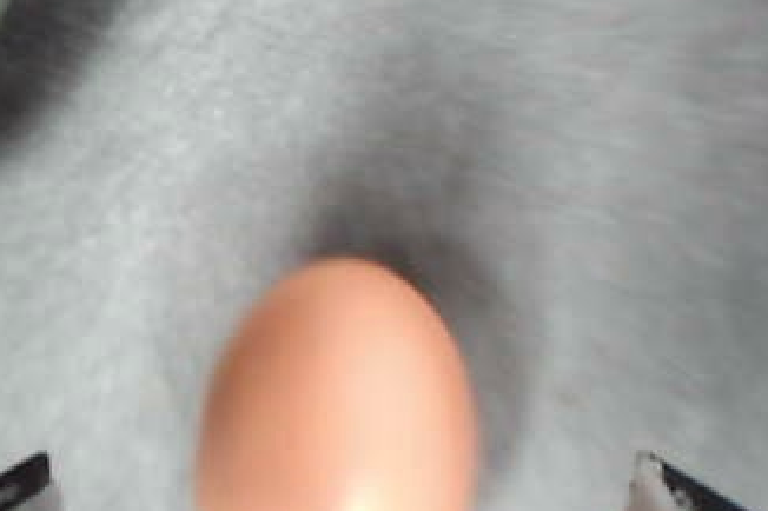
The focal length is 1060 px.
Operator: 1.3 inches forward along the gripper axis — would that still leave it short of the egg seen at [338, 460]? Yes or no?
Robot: No
